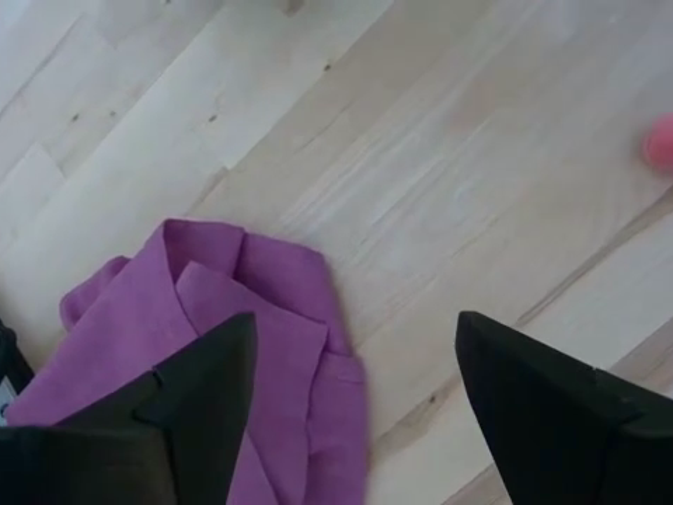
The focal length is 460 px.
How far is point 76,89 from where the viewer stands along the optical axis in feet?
1.108

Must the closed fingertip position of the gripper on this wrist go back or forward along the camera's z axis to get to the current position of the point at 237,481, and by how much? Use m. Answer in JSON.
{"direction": "forward", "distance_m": 0.105}

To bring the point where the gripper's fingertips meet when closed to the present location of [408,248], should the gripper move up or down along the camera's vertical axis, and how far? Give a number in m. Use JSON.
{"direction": "up", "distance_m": 0.022}

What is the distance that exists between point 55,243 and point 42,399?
0.470 feet

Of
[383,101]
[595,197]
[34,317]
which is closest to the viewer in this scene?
[595,197]

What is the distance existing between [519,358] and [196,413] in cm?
5.5

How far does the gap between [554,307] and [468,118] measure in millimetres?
115

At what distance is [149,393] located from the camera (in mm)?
65

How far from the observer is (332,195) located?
0.280 m

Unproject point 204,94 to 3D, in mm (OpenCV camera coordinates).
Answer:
(-91, -109, 309)

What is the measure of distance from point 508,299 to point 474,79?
0.419 feet

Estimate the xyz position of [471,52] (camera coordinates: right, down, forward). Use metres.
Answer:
(0.079, -0.117, 0.268)

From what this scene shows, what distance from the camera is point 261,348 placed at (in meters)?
0.241

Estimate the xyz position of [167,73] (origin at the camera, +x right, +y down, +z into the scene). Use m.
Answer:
(-0.120, -0.127, 0.319)

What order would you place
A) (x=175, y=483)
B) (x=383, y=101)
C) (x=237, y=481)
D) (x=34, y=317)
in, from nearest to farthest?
(x=175, y=483)
(x=237, y=481)
(x=383, y=101)
(x=34, y=317)

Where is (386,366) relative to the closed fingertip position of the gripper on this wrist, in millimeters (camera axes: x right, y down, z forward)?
(23, 46, 153)

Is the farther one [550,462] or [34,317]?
[34,317]

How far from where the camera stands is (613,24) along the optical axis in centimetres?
25.1

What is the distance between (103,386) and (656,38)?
34.3 centimetres

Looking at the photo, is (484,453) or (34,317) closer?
(484,453)

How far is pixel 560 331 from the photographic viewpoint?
0.243 m

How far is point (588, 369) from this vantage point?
76 millimetres

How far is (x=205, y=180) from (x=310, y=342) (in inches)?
5.22

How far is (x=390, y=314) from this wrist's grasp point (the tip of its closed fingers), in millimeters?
158

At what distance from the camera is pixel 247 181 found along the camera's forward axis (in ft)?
0.968

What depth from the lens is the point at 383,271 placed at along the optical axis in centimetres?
26.8

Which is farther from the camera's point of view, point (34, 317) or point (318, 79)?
point (34, 317)
